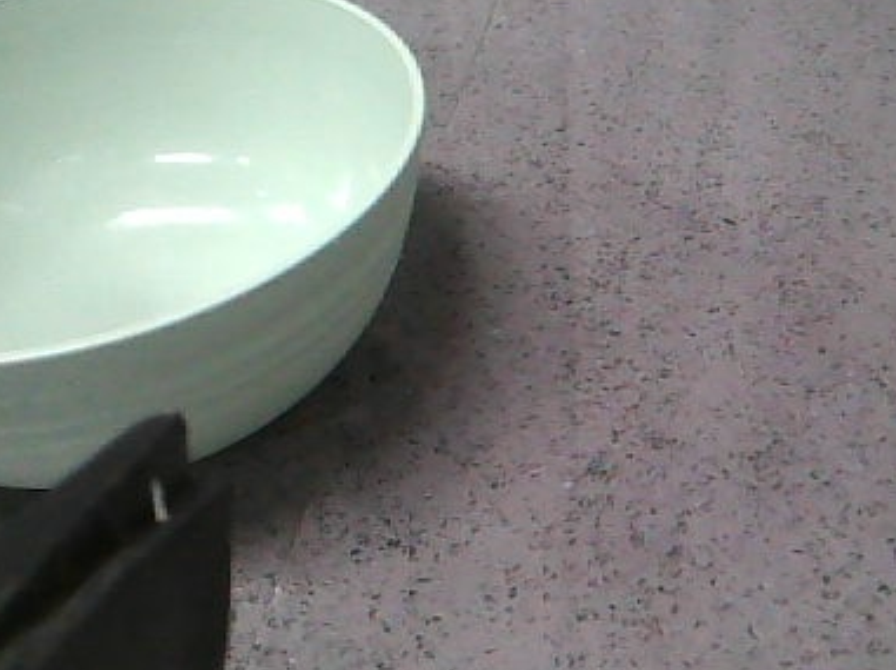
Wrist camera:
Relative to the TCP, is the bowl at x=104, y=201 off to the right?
No.
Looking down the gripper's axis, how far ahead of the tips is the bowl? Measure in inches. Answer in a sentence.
In the pointing direction, the distance still to close between the jaws and the bowl is 12 in.
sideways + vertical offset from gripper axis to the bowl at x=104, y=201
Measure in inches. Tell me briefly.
Move 6 in left and 3 in down.
